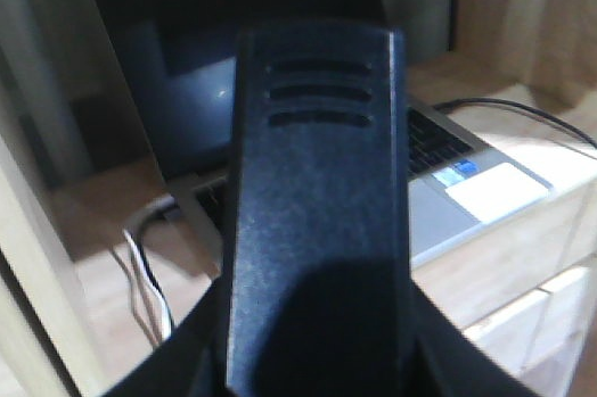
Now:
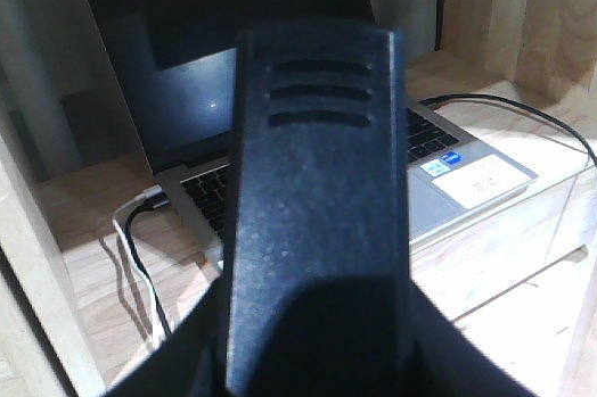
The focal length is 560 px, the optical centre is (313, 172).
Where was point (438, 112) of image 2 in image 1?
[450, 117]
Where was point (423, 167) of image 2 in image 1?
[436, 176]
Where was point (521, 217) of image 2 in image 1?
[535, 227]
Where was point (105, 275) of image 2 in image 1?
[116, 287]
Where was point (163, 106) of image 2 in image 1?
[174, 113]
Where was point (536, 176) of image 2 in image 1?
[550, 186]
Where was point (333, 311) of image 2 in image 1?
moved
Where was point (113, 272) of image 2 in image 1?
[124, 283]
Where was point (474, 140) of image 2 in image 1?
[488, 147]
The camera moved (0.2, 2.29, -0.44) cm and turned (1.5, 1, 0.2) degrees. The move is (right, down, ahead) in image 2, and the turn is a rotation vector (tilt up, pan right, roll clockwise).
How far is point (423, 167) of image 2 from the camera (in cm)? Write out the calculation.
In image 1: (436, 176)
Lens distortion: small
Corrected for the turn = (436, 176) rotated by (-1.5, -1, -0.2) degrees = (426, 190)
Parallax in y = 190 − 167 = 23 px
Pixels from centre = 190 − 172 = 18 px
Depth = (focal length × move down − pixels from centre × move ahead) / parallax = (560 × 2.29 − 18 × (-0.44)) / 23 = (1282.4 − (-7.92)) / 23 = 1290.32 / 23 = 56.1 cm
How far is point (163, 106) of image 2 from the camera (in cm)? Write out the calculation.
In image 1: (174, 113)
Lens distortion: small
Corrected for the turn = (174, 113) rotated by (-1.5, -1, -0.2) degrees = (164, 128)
Parallax in y = 128 − 106 = 22 px
Pixels from centre = 128 − 172 = -44 px
Depth = (focal length × move down − pixels from centre × move ahead) / parallax = (560 × 2.29 − (-44) × (-0.44)) / 22 = (1282.4 − 19.36) / 22 = 1263.04 / 22 = 57.4 cm
